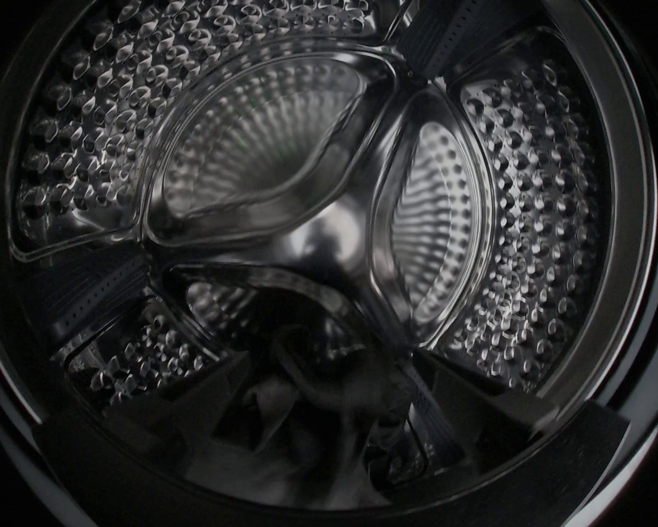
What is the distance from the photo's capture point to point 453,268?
10.38 inches

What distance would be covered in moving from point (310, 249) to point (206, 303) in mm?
187

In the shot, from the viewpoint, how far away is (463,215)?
0.239 metres

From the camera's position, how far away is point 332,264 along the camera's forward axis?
0.190 metres

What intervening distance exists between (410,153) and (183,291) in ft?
1.153

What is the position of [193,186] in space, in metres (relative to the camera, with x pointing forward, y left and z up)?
(0.194, 0.172, 0.097)

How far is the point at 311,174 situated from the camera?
0.173m

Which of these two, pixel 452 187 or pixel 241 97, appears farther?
pixel 452 187

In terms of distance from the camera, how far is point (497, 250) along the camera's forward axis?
0.222 metres

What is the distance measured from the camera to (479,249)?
0.819 feet

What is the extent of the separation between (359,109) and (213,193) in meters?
0.196

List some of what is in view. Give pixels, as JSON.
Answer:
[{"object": "steel drum", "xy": [529, 198]}]

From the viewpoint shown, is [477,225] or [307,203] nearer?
[307,203]

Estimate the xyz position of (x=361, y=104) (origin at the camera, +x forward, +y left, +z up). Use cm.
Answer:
(17.4, -3.9, 18.5)

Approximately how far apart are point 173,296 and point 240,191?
0.602 ft

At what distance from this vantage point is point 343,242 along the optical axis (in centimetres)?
18.4

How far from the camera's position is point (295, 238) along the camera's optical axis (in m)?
0.182

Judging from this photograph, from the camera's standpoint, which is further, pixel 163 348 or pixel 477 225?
pixel 477 225
